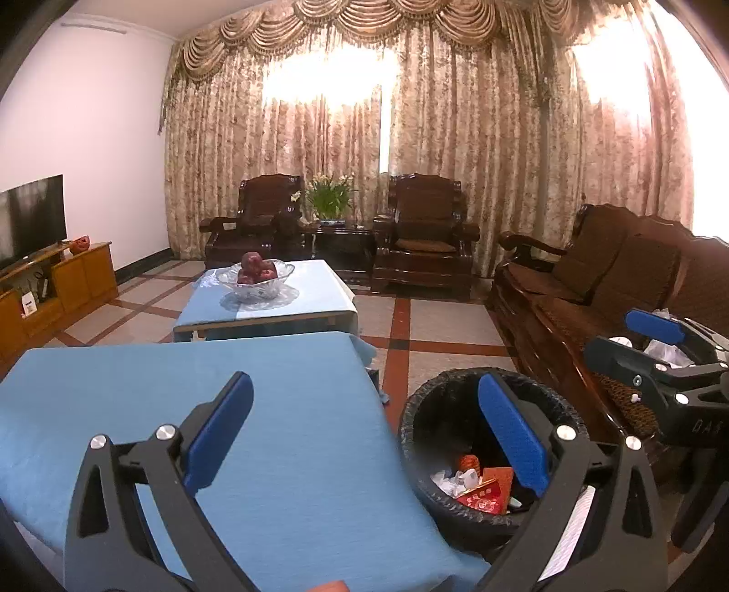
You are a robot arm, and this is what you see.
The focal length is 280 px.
Determine whether the spot at pixel 475,280 is located at a distance greater than 1.3 meters from the camera. Return a boolean.
true
Find the depth of the spot at pixel 342,260. Report lengths in m. Round it.
about 2.5 meters
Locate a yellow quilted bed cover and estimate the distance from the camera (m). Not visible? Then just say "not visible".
not visible
Measure the straight-line distance from the spot at pixel 429,63 to the black liner seen at 419,410. Report lengths in m. Round it. Not visible? Then just say "not visible".
about 3.2 meters
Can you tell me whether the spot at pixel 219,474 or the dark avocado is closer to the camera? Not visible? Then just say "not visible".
not visible
Locate a red packet and estimate the distance from the camera (m). Not visible? Then just say "not visible".
483,497, 0.4 meters
Find a plant. Give the pixel, then the depth in m. Not visible? Then just say "not visible".
331,198, 2.2 meters
